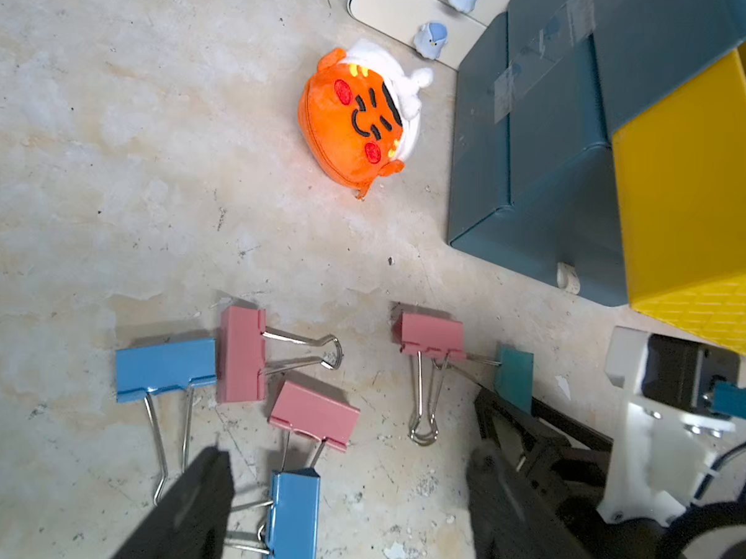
Input: Fingertips to the pink clip at 308,414, what's the distance?
[A] 7 inches [B] 2 inches [C] 11 inches [D] 4 inches
Output: [A] 7 inches
Input: Left/right offset of the blue binder clip at 154,370 with respect to the end effector?
[A] 4 inches to the right [B] 4 inches to the left
Output: [B] 4 inches to the left
Input: Along the approach direction, how far must the gripper still advance to reach the blue binder clip at 154,370?
[A] 4 inches [B] 3 inches
Output: [A] 4 inches
